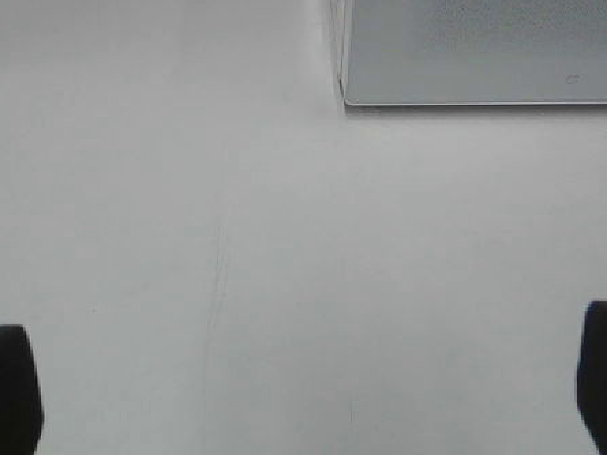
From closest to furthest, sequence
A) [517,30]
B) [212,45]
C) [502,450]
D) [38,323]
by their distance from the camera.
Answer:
1. [502,450]
2. [38,323]
3. [517,30]
4. [212,45]

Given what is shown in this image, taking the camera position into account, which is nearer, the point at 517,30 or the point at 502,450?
the point at 502,450

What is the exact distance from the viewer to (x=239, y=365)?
0.401 m

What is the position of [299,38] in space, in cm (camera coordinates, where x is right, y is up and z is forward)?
(-0.4, 17.4, 61.3)

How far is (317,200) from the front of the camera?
0.485 metres

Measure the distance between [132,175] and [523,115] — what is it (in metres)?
0.311

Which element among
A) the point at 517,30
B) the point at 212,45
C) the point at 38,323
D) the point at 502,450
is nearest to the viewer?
the point at 502,450

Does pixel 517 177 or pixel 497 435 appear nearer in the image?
pixel 497 435

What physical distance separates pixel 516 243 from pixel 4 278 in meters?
0.338

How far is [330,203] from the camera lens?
0.483m

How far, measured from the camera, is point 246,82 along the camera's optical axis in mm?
572

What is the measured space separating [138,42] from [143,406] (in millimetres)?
355

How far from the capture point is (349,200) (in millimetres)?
485

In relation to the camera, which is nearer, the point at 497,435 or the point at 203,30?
the point at 497,435

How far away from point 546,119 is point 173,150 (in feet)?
0.972

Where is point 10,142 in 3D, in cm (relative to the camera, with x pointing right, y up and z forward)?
(-22.7, 6.6, 52.5)

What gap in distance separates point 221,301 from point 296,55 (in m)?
0.267

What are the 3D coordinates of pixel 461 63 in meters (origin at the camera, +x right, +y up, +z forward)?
(0.120, 0.124, 0.503)

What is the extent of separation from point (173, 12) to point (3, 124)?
0.198 meters

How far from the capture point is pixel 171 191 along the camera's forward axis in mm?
491

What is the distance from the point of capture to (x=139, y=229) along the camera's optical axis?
0.468 meters

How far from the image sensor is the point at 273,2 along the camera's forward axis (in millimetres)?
654

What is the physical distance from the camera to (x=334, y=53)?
596 mm
